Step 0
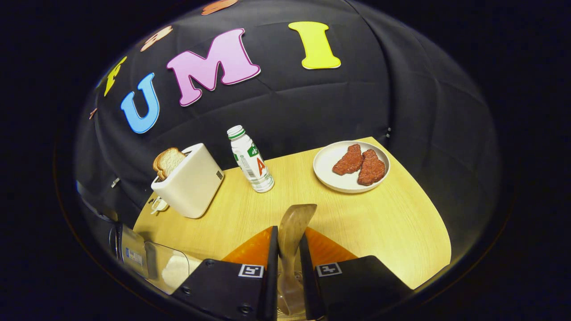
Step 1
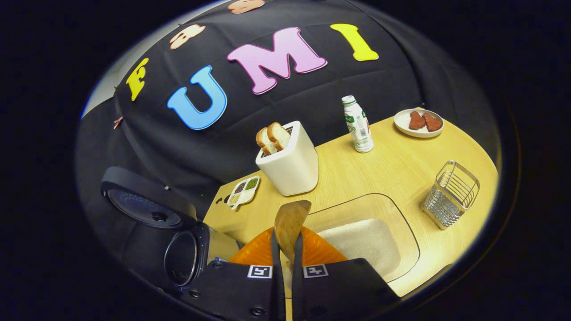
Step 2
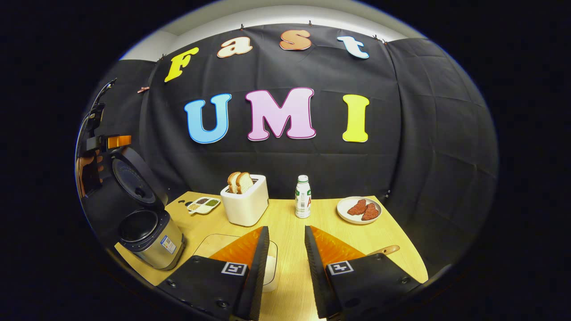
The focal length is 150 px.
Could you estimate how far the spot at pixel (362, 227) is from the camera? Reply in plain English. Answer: Depth: 43.8 cm.
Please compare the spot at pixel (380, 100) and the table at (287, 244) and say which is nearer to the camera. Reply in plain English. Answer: Going with the table at (287, 244).
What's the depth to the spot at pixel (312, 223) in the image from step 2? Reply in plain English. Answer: About 51.9 cm from the camera.
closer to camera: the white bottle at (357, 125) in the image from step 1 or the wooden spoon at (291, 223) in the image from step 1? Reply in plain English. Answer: Closer: the wooden spoon
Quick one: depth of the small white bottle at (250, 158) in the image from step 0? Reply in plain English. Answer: That's 32.1 cm.
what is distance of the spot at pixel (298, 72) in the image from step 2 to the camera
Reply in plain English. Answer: Somewhere near 64.6 cm.
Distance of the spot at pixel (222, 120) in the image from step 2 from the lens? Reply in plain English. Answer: I'd estimate 69.8 cm.
